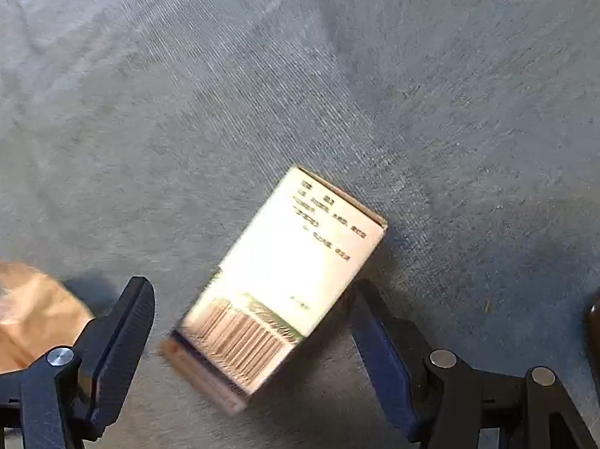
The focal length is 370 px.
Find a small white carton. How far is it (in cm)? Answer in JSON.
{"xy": [285, 283], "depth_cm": 10.8}
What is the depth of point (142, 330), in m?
0.101
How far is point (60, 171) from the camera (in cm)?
19.1
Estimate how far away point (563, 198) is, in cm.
11.0
